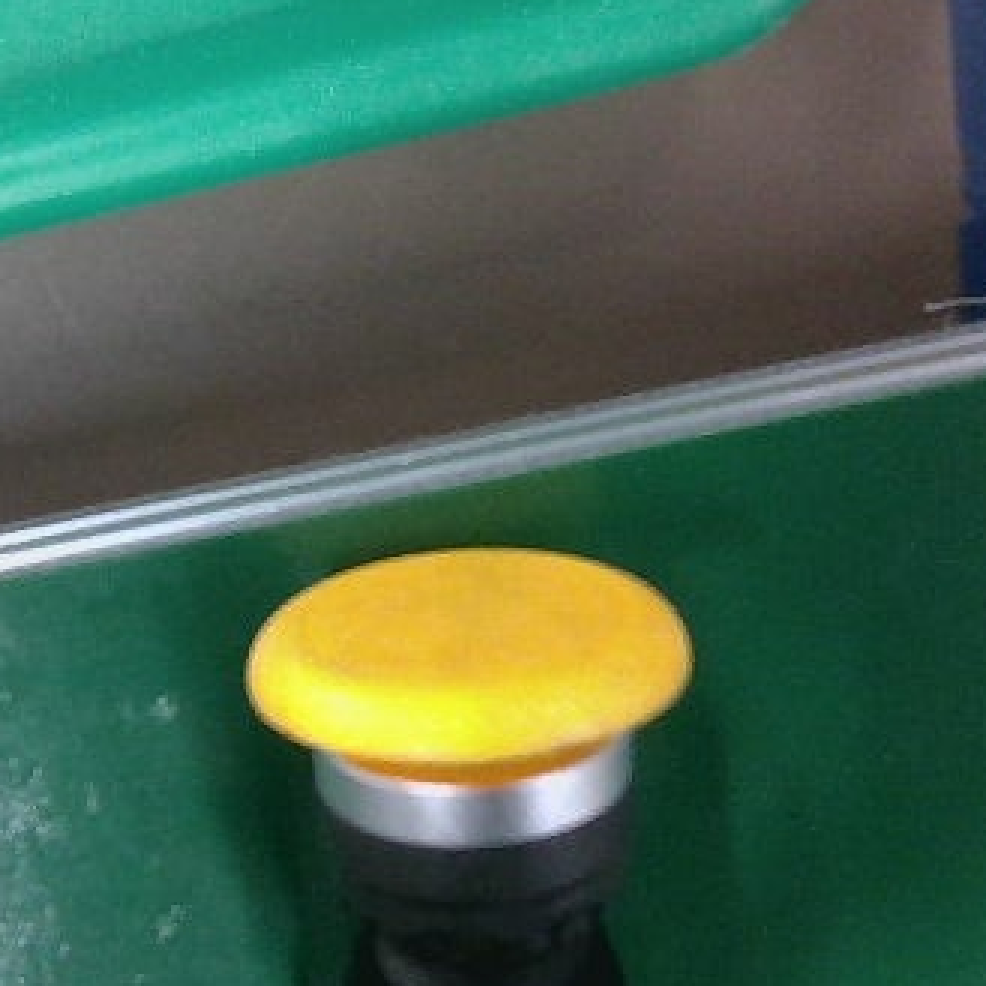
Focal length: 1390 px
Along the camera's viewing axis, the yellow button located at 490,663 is 12.5 centimeters out.
